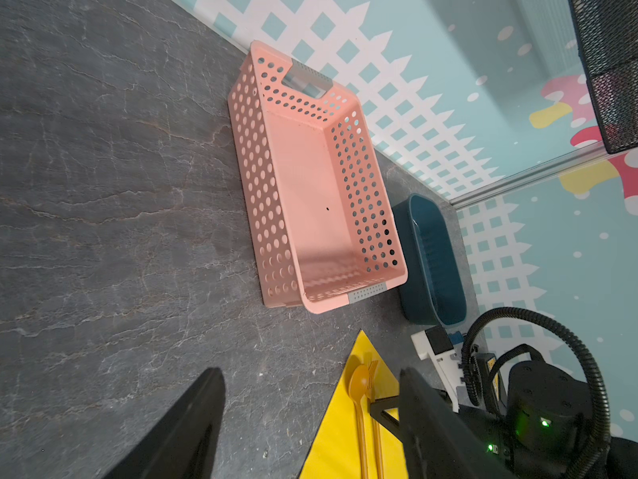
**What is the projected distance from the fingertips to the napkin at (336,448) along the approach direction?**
~11.8 centimeters.

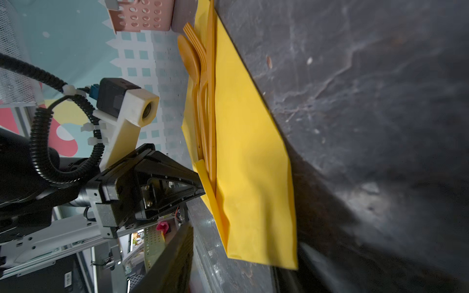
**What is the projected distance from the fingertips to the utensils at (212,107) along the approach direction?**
~8.7 centimeters.

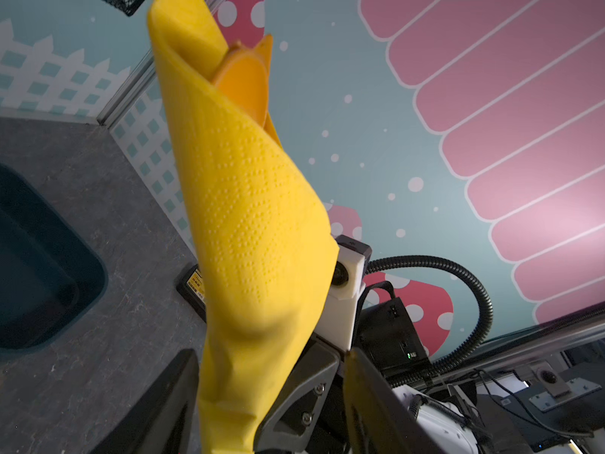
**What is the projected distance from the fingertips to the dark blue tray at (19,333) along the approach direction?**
~17.9 centimeters.

